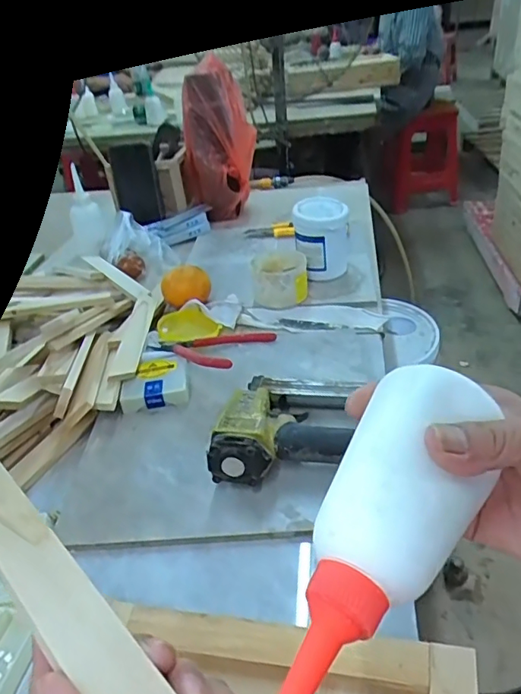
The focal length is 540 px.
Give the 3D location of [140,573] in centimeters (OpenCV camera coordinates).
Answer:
(-9.6, 18.3, 43.2)

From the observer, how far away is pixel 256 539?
17.40 inches

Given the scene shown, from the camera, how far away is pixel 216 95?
94.6cm

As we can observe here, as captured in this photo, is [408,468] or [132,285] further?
[132,285]

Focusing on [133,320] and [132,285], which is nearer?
[133,320]

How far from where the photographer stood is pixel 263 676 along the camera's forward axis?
1.140 ft

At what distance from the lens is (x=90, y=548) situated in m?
0.450

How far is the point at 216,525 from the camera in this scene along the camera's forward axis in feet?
1.472

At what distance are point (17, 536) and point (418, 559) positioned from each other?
17.7 centimetres

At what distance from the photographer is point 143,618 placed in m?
0.380

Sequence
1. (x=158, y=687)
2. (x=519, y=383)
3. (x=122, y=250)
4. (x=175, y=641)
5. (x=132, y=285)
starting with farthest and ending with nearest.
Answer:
(x=519, y=383) > (x=122, y=250) > (x=132, y=285) > (x=175, y=641) > (x=158, y=687)

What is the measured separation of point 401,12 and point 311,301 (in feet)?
7.329

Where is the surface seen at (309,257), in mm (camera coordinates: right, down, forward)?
(70, -129, 768)

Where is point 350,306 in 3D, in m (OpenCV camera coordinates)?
(0.121, -0.054, 0.719)

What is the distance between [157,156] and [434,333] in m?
0.696

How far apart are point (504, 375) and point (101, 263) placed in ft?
4.358

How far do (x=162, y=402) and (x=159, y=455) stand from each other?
0.071 m

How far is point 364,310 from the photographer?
71.3cm

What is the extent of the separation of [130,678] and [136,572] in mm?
251

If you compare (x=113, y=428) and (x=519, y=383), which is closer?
(x=113, y=428)

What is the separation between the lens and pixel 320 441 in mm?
474

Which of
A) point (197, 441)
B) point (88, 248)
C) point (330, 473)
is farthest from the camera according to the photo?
point (88, 248)

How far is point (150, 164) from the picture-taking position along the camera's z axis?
3.171 feet
